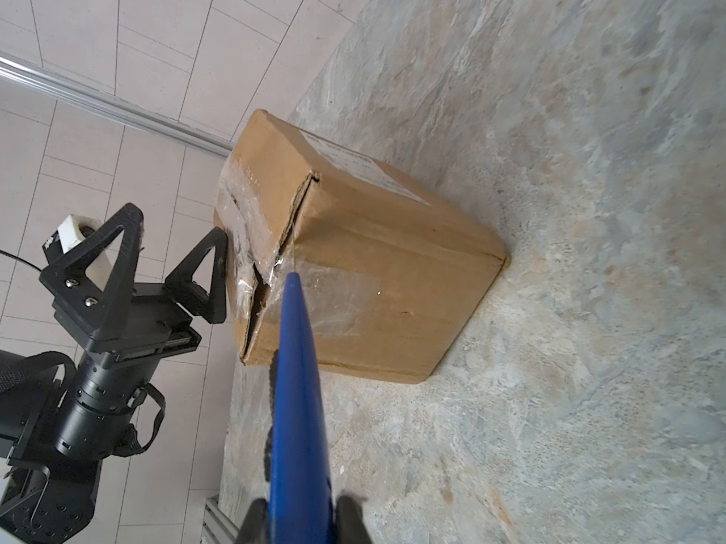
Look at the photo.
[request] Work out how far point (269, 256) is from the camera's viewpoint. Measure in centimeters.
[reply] Around 22 centimetres.
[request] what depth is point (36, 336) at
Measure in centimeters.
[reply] Around 61 centimetres.
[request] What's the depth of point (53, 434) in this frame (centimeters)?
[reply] Around 26 centimetres.
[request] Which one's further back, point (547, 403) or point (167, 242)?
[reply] Point (167, 242).
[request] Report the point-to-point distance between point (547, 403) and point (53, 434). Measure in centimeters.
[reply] Around 36 centimetres.
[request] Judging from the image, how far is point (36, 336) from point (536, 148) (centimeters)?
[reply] Around 81 centimetres.
